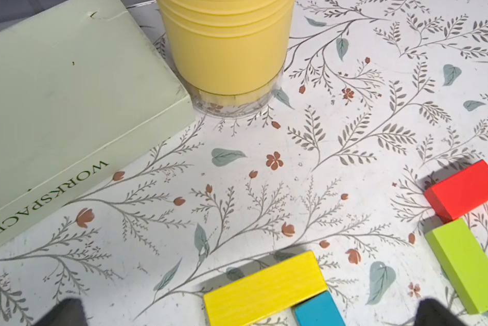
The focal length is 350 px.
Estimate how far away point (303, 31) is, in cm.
40.8
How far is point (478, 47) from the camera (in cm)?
39.6
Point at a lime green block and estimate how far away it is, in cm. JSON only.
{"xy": [476, 281], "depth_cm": 26.0}
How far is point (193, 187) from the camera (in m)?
0.312
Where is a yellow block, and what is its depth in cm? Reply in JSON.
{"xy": [287, 283], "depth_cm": 26.0}
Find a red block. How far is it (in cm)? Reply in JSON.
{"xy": [476, 184], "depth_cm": 29.8}
